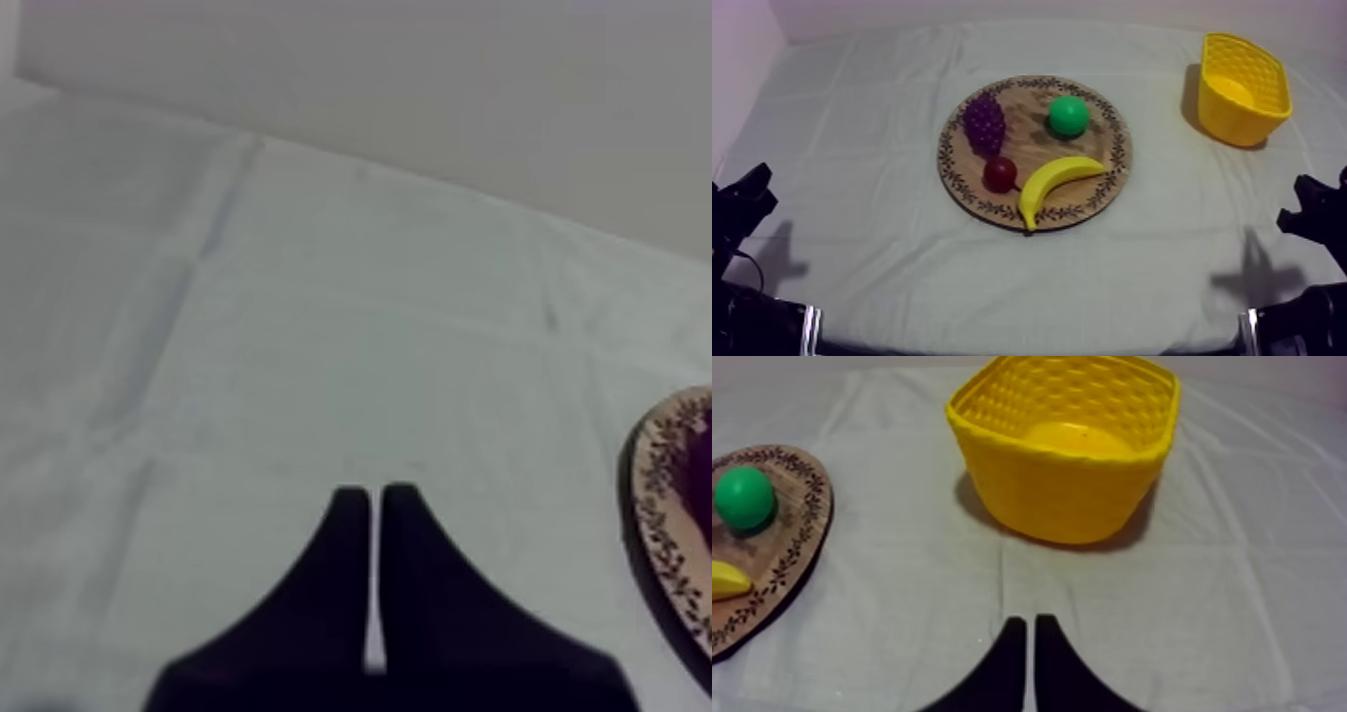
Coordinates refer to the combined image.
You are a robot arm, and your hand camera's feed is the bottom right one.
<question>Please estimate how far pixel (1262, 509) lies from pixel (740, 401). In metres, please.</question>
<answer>0.780 m</answer>
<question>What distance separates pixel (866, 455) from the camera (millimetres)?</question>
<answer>436 mm or so.</answer>
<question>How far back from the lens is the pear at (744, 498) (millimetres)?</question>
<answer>That's 324 mm.</answer>
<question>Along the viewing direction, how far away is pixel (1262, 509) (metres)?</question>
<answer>Close to 0.404 m.</answer>
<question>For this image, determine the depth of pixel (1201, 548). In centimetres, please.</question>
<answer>Close to 36.0 cm.</answer>
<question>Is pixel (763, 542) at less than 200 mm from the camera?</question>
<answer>No.</answer>
